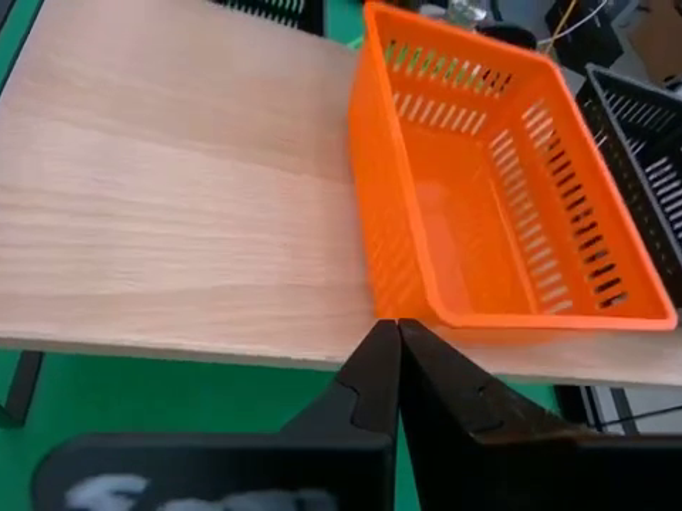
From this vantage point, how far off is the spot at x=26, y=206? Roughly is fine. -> ~16 cm
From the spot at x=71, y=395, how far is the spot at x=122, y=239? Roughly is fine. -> ~15 cm
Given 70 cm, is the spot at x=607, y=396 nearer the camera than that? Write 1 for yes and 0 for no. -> 1
